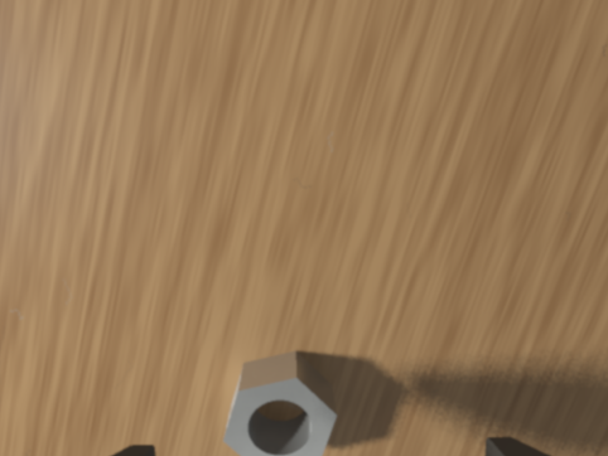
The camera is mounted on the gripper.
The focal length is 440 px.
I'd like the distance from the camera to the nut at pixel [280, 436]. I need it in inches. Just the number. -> 6
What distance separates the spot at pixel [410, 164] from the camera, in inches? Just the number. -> 5
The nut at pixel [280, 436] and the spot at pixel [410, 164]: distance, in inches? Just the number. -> 4
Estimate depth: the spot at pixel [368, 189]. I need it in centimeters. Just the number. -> 14
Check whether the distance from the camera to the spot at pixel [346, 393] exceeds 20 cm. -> No.
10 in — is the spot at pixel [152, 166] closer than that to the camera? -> Yes.
